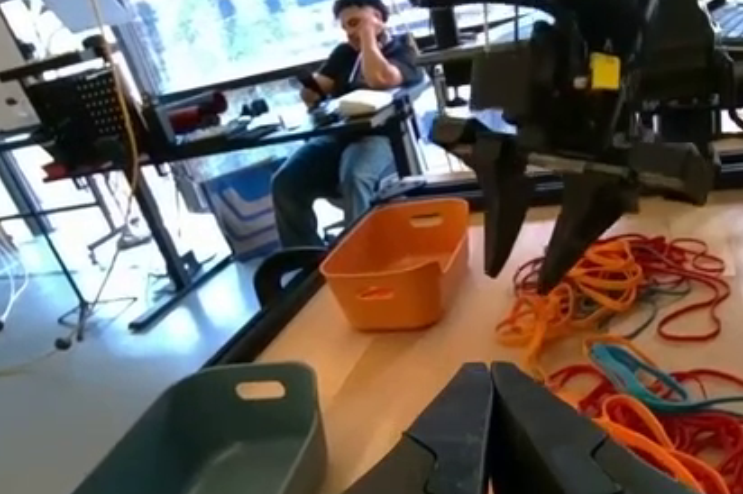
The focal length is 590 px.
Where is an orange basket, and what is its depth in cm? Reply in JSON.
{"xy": [410, 282], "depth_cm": 45.7}
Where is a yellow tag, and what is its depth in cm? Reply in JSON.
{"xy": [603, 62], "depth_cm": 32.1}
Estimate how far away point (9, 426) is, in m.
2.081
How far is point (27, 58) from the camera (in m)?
3.103
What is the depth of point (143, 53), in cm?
343.5
